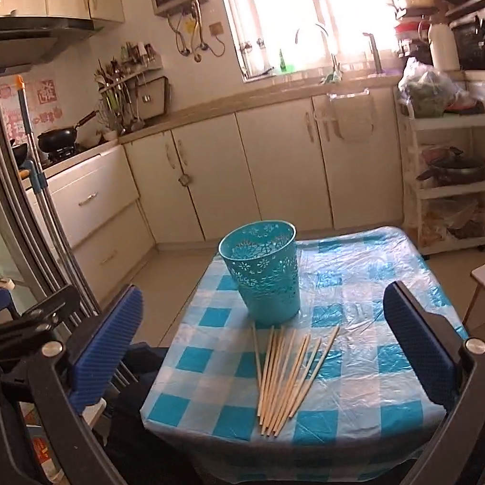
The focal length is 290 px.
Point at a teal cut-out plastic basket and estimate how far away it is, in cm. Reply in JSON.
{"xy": [259, 267], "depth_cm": 44.6}
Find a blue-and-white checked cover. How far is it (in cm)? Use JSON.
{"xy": [365, 415], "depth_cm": 28.8}
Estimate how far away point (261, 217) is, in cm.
155.0
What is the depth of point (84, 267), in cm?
120.7
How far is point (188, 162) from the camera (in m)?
1.505
